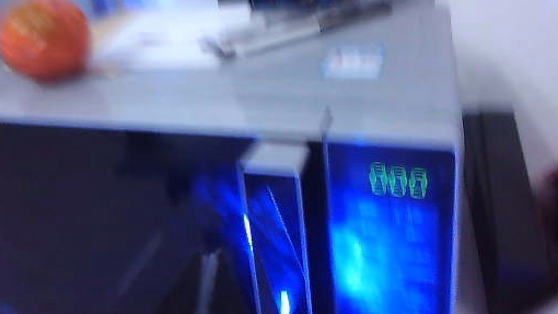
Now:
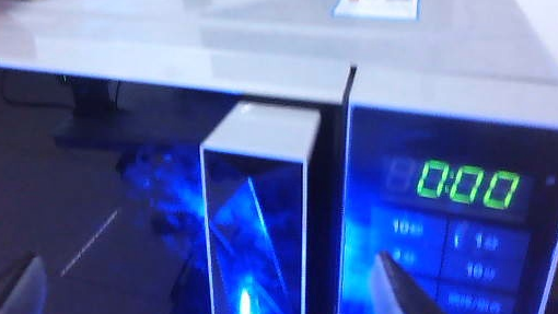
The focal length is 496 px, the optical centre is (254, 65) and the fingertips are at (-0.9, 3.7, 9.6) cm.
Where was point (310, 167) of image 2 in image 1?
[303, 180]
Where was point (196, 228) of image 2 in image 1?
[239, 223]
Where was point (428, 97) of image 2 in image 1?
[369, 131]
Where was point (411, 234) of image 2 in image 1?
[371, 217]
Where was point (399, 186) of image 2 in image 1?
[361, 188]
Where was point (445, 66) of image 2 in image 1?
[387, 109]
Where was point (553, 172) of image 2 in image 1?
[443, 174]
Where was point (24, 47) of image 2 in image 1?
[114, 112]
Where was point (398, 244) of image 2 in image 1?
[364, 224]
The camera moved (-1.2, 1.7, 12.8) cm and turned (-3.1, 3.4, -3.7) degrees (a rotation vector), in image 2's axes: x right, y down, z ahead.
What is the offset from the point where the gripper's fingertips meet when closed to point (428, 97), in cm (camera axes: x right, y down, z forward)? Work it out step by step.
Match in image 1: (369, 131)
Lens distortion: small
Corrected for the turn = (369, 131) rotated by (3.1, -3.4, 3.7) degrees = (334, 109)
Parallax in x = 334 − 428 = -94 px
Pixels from centre = 334 − 254 = 80 px
Depth = (focal length × move right − pixels from centre × move ahead) ÷ parallax = (496 × (-1.2) − 80 × 12.8) ÷ (-94) = (-595.2 − 1024) ÷ (-94) = -1619.2 ÷ (-94) = 17.2 cm
Right of the camera = (x − centre x) × depth ÷ focal length = (428 − 254) × 17.2 ÷ 496 = 6.0 cm
Down from the camera = (y − centre y) × depth ÷ focal length = (97 − 65) × 17.2 ÷ 496 = 1.1 cm
Offset = (right, down, depth) − fingertips = (6.0, 1.1, 17.2) − (-0.9, 3.7, 9.6) = (6.9, -2.6, 7.6) cm
Between the fingers? no
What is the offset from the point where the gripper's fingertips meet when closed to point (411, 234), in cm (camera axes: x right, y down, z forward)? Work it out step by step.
Match in image 1: (371, 217)
Lens distortion: small
Corrected for the turn = (371, 217) rotated by (3.1, -3.4, 3.7) degrees = (330, 193)
Parallax in x = 330 − 411 = -81 px
Pixels from centre = 330 − 254 = 76 px
Depth = (focal length × move right − pixels from centre × move ahead) ÷ parallax = (496 × (-1.2) − 76 × 12.8) ÷ (-81) = (-595.2 − 972.8) ÷ (-81) = -1568 ÷ (-81) = 19.4 cm
Right of the camera = (x − centre x) × depth ÷ focal length = (411 − 254) × 19.4 ÷ 496 = 6.1 cm
Down from the camera = (y − centre y) × depth ÷ focal length = (234 − 65) × 19.4 ÷ 496 = 6.6 cm
Offset = (right, down, depth) − fingertips = (6.1, 6.6, 19.4) − (-0.9, 3.7, 9.6) = (7.0, 2.9, 9.8) cm
Between the fingers? no
